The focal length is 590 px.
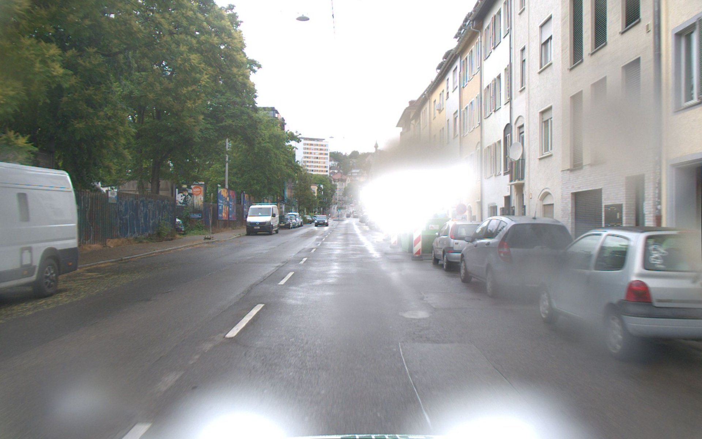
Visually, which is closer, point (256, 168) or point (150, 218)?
point (150, 218)

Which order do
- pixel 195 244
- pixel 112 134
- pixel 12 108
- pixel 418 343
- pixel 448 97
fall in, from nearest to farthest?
pixel 418 343
pixel 12 108
pixel 112 134
pixel 195 244
pixel 448 97

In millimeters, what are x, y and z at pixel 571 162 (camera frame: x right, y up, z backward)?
(7256, 1719, -19980)

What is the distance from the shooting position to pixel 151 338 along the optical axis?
7646 millimetres

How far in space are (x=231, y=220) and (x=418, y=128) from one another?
23414 millimetres

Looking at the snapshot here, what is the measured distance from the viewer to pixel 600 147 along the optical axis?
58.9ft

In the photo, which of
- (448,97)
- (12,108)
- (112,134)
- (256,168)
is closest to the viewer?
(12,108)

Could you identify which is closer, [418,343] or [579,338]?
[418,343]

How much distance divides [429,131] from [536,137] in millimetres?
30881

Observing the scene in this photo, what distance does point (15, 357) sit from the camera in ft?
22.0

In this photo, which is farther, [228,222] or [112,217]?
[228,222]

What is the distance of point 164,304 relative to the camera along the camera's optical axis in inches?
409

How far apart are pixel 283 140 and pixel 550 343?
212ft

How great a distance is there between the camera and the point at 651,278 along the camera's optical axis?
20.8 feet

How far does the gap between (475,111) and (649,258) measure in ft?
102

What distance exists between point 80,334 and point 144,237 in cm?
2309

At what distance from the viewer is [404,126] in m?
75.3

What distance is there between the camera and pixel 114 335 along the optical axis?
783cm

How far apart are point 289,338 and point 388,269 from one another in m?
9.84

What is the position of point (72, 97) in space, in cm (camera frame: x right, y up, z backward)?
(-819, 327, -1703)

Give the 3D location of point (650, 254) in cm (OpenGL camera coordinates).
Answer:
(335, -42, -673)

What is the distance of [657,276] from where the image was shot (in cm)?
629

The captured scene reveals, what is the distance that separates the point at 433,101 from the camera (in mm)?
53734
